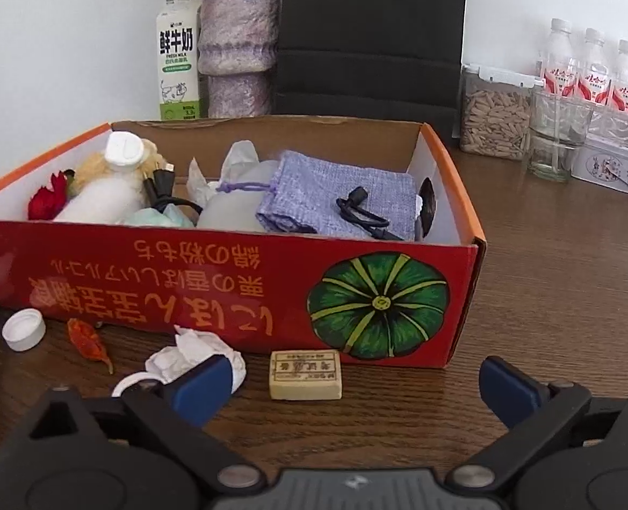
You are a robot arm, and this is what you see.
1. Of the surface at (105, 8) and the purple vase at (239, 49), which sits deeper in the scene?
The surface at (105, 8).
2. Distance, the seed jar at (495, 116) to the beige wrapped block at (305, 375)?
466 mm.
3. What's the depth to the box at (196, 264)?
165 mm.
4. Distance, the box at (196, 264) to the dried red pod at (86, 339)?
84 mm.
5. Tell me the distance from the camera to the black paper bag at (374, 22).
464 mm.
